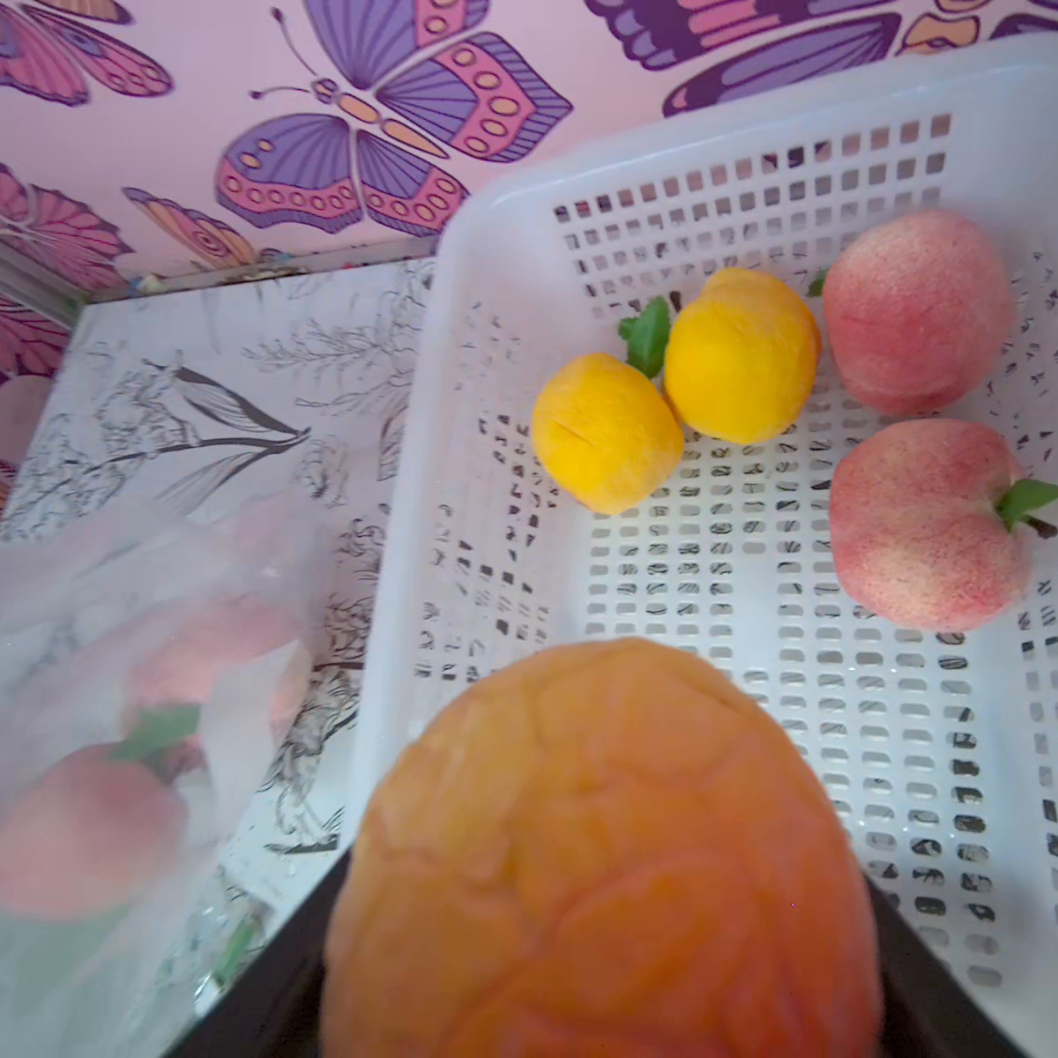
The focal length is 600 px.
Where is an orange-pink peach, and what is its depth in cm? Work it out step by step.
Pixel: (920, 314)
Opposite edges: (890, 223), (950, 403)
Size in the image = sqrt((950 - 890)^2 + (403 - 223)^2) = 190 px
Physical size ≈ 7.2 cm
Depth = focal length * physical size / size in the image = 600 * 7.2 / 190 = 22.7 cm
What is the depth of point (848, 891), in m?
0.058
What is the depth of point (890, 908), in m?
0.075
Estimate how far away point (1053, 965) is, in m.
0.206
